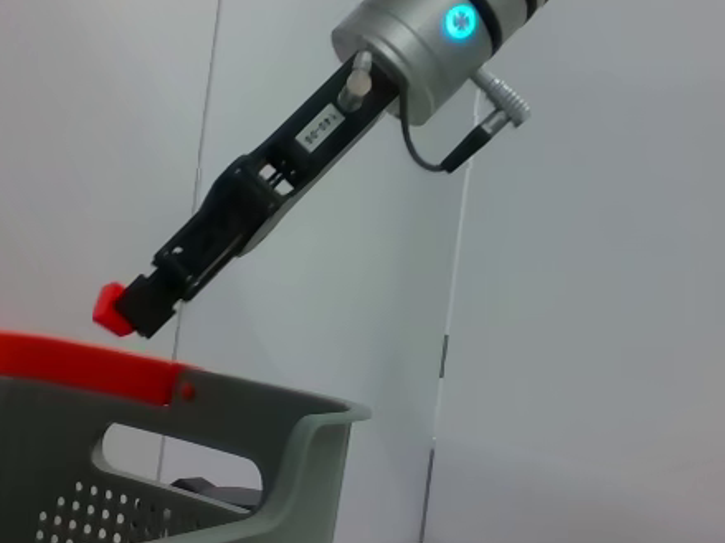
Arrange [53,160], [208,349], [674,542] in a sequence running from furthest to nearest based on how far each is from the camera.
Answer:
[674,542] > [208,349] > [53,160]

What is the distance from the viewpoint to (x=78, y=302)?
61.0 cm

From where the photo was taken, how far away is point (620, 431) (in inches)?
36.31

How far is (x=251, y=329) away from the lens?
0.754 meters

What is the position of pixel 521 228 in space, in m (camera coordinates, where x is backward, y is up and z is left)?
(-0.985, 0.042, -0.153)

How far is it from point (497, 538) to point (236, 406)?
0.549 m

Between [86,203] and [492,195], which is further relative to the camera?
[492,195]

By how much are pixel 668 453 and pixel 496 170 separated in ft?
1.005

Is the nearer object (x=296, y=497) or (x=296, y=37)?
(x=296, y=497)

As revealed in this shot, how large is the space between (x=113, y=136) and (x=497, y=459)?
1.733 ft

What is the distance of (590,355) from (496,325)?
0.095 meters

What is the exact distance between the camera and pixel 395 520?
964 millimetres

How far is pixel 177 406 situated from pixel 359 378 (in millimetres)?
384

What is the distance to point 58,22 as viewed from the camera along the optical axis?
0.575m

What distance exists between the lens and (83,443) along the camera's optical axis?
53.6 cm

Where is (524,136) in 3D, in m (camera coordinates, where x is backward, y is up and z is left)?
(-0.991, 0.132, -0.157)

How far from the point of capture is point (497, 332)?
0.988 m

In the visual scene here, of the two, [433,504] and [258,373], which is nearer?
[258,373]

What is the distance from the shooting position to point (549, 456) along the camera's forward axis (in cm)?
95.3

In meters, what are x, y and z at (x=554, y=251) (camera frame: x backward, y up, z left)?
(-0.967, 0.019, -0.180)

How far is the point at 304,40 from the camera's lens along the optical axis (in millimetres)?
770

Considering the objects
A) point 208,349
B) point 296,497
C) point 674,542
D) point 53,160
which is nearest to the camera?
point 296,497

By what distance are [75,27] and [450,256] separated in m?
0.506
